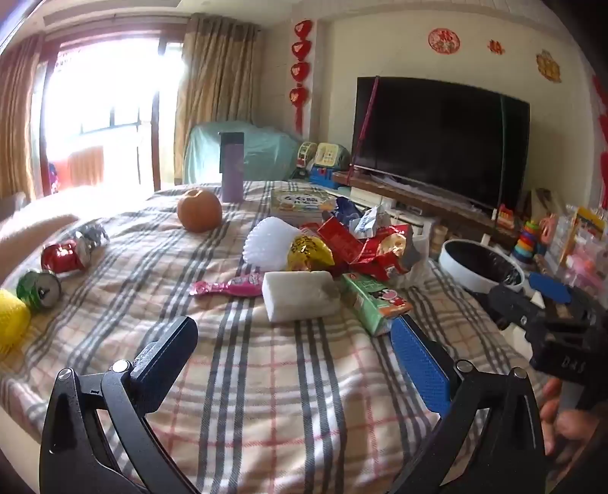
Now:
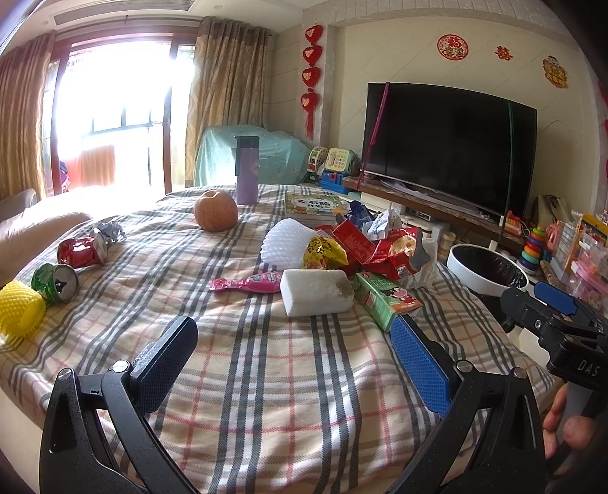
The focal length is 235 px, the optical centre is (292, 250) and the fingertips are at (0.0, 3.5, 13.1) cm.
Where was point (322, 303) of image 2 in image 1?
[306, 307]
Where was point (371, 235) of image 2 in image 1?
[359, 233]
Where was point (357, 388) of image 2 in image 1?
[342, 399]
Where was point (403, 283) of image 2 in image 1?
[393, 283]
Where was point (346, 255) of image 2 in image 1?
[332, 255]
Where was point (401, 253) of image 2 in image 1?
[389, 252]
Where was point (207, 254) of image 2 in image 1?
[189, 255]
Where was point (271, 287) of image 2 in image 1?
[253, 290]
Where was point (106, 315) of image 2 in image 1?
[87, 322]
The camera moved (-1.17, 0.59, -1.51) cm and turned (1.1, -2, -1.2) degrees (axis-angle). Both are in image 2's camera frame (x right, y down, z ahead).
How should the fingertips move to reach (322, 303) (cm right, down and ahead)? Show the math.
Same point in image 1: (306, 307)
Lens distortion: small
Without the rotation = (306, 307) rotated by (-1.1, 2, 1.2) degrees = (313, 312)
Shift in x = 313 - 322 = -9 px, too small to triangulate
Estimated depth ≈ 25.0 cm
Right of the camera ≈ 3.3 cm
Down from the camera ≈ 5.8 cm
From the fingertips = (right, down, depth) - fingertips = (3.3, 5.8, 25.0) - (0.0, 3.5, 13.1) = (3.3, 2.3, 11.9) cm
If I closed now, would that point be between the fingertips? no
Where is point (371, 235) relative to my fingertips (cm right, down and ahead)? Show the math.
Same point in image 1: (359, 233)
Lens distortion: small
Without the rotation = (359, 233) rotated by (-1.1, 2, 1.2) degrees = (368, 239)
Shift in y = 239 - 235 = 4 px, too small to triangulate
Estimated depth ≈ 31.6 cm
Right of the camera ≈ 11.1 cm
Down from the camera ≈ -2.0 cm
From the fingertips = (right, down, depth) - fingertips = (11.1, -2.0, 31.6) - (0.0, 3.5, 13.1) = (11.1, -5.5, 18.5) cm
If I closed now, would that point be between the fingertips? no
